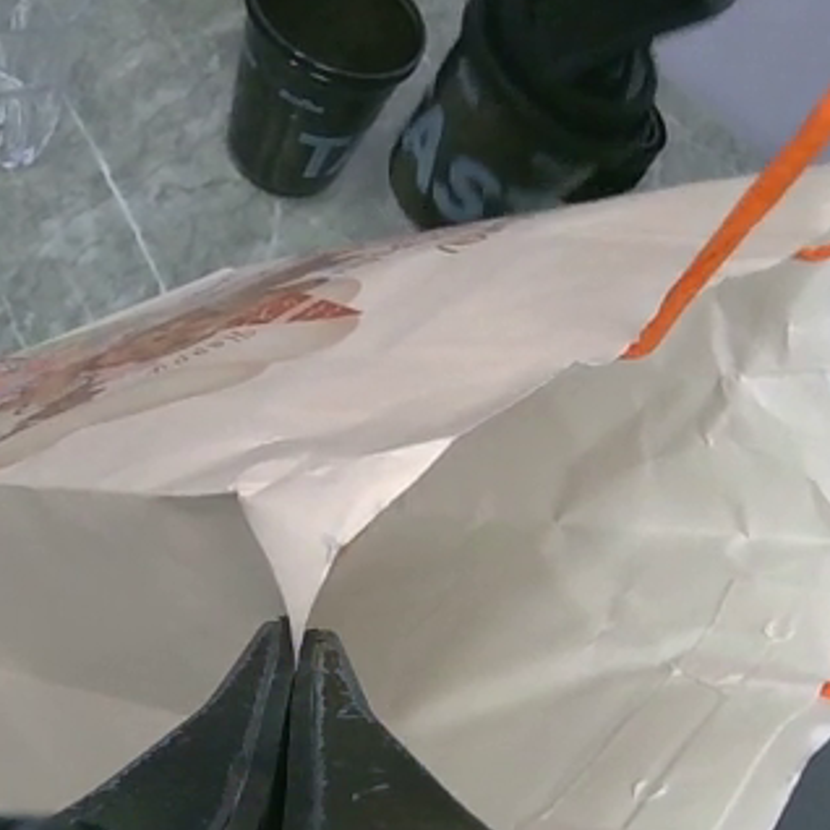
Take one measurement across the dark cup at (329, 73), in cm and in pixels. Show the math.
Actual size ≈ 7.6 cm
Endpoints: (242, 62), (400, 82)
Size in pixels = √((400 − 242)² + (82 − 62)²) = 159 px
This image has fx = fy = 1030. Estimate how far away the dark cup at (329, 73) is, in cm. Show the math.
Depth = focal length × actual size / size in pixels = 1030 × 7.6 / 159 = 49.2 cm
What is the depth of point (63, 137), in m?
0.52
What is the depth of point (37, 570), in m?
0.18
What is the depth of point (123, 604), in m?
0.17
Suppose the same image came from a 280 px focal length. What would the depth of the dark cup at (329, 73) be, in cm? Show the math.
Depth = focal length × actual size / size in pixels = 280 × 7.6 / 159 = 13.4 cm
